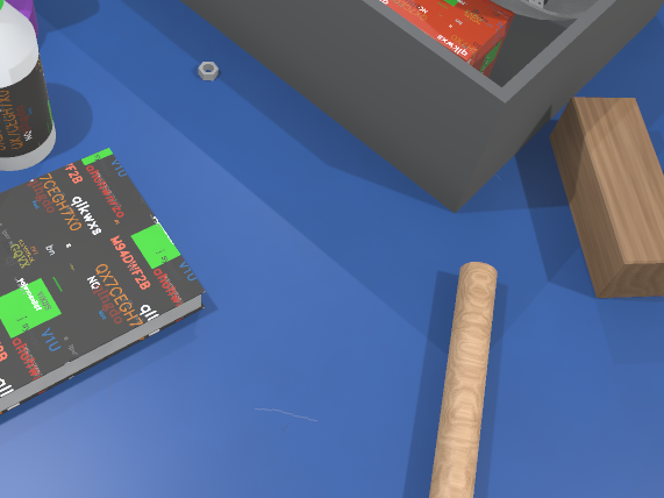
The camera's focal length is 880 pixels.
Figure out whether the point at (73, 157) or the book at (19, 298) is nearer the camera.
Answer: the book at (19, 298)
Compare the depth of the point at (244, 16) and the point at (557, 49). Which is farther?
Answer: the point at (244, 16)
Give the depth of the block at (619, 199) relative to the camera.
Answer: approximately 0.582 meters
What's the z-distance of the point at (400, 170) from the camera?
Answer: approximately 0.630 meters
